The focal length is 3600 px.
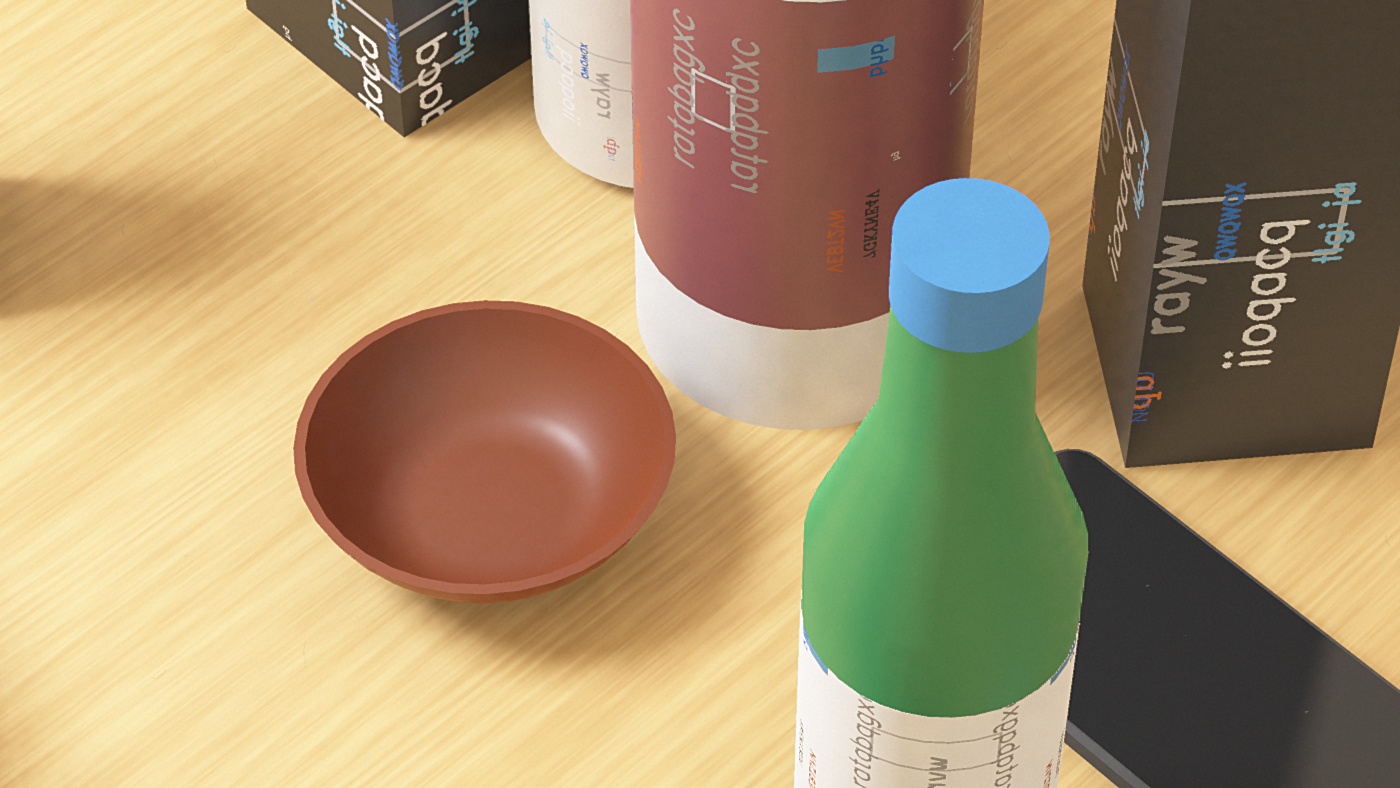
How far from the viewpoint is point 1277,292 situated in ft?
2.951

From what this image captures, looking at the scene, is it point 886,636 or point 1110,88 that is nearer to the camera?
point 886,636

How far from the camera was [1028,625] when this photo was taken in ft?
2.425

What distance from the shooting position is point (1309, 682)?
89.2 cm

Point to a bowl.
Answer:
(484, 450)

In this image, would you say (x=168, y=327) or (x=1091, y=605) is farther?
(x=168, y=327)

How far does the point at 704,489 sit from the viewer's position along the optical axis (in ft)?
3.094

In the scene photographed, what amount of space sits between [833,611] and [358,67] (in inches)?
13.16

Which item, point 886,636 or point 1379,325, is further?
point 1379,325

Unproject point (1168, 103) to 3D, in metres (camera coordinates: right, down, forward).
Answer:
(0.111, -0.069, 0.854)

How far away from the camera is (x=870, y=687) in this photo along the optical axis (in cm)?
75.4

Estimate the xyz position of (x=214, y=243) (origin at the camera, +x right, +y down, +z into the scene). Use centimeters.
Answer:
(-13.5, -4.2, 100.0)

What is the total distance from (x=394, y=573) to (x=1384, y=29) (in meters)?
0.273

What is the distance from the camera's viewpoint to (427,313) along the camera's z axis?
0.945 metres

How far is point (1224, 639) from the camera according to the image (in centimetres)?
90.1

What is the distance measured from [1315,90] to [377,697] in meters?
0.274

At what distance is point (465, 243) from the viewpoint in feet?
3.282

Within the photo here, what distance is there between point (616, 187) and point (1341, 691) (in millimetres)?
257
